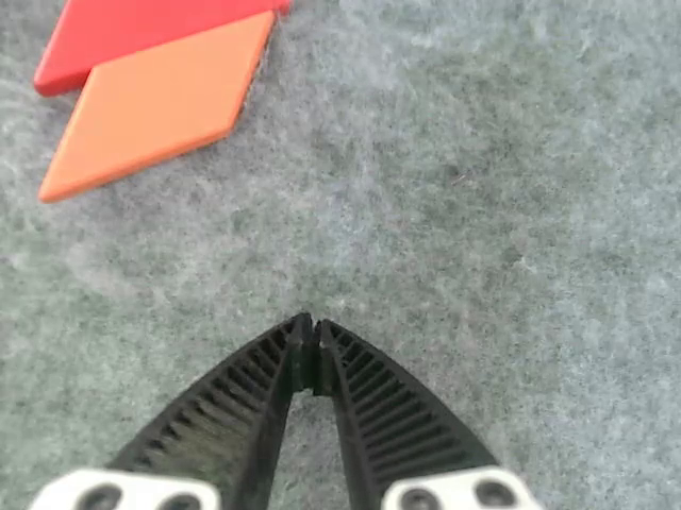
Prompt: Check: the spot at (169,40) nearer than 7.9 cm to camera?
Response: no

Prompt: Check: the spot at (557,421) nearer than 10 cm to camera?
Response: no

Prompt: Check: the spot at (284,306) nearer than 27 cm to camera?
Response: yes

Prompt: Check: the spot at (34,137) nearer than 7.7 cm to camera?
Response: no

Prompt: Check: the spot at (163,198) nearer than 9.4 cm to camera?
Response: no

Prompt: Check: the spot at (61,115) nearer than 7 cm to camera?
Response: no

